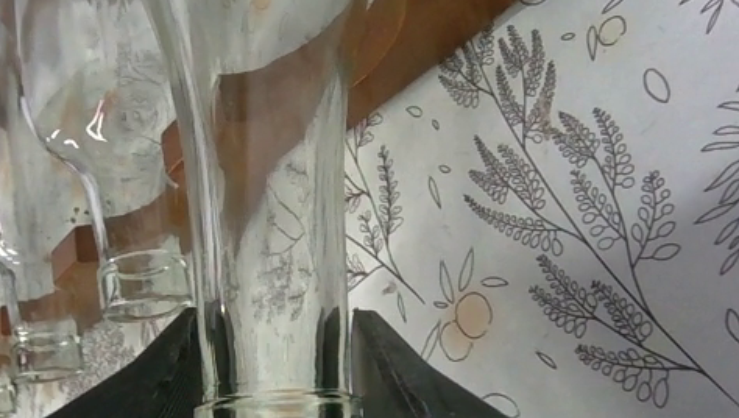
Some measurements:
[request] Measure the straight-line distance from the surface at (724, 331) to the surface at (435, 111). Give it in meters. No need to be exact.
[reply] 0.09 meters.
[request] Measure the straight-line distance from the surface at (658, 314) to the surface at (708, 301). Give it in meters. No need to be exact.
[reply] 0.01 meters.
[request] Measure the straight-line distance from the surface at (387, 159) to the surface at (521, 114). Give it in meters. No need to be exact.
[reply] 0.04 meters.
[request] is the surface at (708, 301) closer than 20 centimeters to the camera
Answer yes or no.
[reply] Yes.
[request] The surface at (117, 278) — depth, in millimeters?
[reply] 224 millimeters.
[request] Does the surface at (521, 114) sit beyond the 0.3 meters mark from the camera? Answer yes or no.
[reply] No.
